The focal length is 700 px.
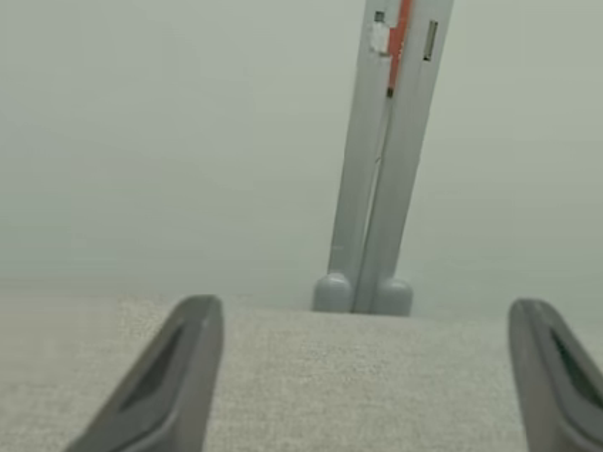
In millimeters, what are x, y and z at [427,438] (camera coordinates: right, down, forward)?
(54, 91, 290)

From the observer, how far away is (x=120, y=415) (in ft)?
0.265

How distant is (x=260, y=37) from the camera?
622mm

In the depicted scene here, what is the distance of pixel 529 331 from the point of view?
3.64 inches

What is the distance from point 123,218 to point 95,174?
48mm

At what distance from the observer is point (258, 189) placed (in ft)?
2.226

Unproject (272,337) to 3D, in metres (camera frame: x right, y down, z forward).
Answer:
(-0.015, 0.060, 0.367)

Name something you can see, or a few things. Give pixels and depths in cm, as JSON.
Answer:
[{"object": "grey post", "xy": [401, 51], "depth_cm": 64.1}]

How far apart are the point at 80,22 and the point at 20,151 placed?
0.422 feet

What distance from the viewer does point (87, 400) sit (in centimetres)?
29.5

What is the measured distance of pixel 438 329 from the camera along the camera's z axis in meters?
0.398

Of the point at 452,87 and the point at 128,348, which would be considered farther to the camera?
the point at 452,87

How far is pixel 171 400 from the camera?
8.2 centimetres

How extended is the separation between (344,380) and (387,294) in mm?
419

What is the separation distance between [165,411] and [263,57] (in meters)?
0.575

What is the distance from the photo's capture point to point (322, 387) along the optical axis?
0.320 m

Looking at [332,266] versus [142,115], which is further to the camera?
[332,266]

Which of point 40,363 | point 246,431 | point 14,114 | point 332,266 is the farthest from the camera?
point 332,266
